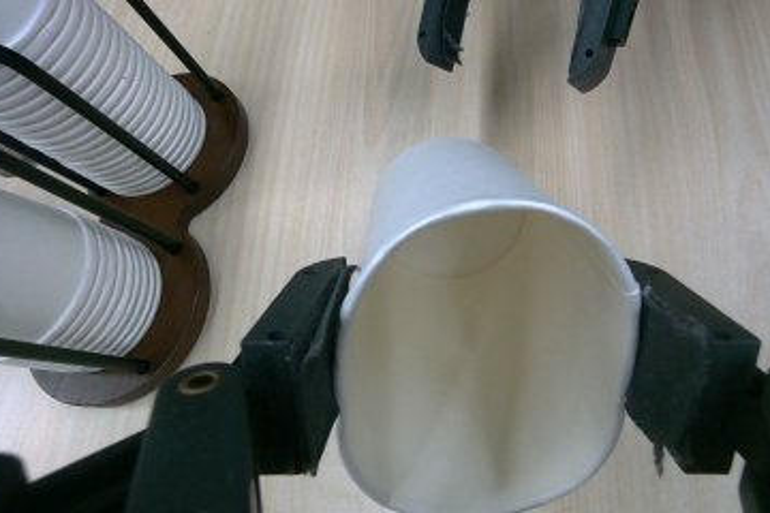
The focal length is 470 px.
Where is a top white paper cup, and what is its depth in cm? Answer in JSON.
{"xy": [490, 313], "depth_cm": 14.9}
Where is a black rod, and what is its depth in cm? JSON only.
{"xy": [170, 41], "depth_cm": 24.5}
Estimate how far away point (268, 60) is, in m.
0.30
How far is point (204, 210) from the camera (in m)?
0.27
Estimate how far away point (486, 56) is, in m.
0.27
